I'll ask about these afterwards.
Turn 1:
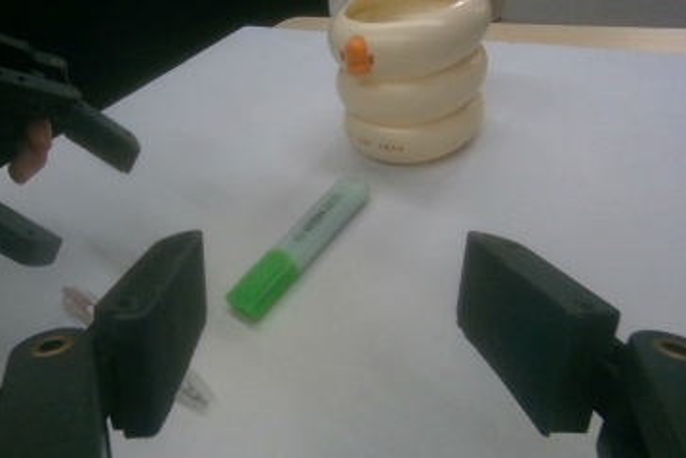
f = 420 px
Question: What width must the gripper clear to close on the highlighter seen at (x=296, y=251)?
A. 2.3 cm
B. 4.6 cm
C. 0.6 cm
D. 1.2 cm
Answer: A

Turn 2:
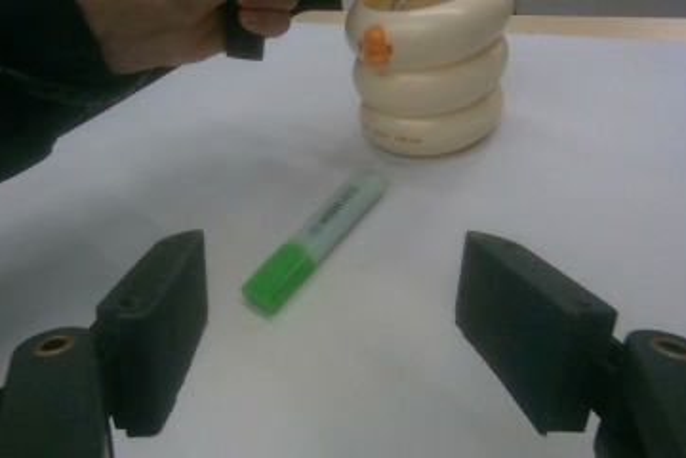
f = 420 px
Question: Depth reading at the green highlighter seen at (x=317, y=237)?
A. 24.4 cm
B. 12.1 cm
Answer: A

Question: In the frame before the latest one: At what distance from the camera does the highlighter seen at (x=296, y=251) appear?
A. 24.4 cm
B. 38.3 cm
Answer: A

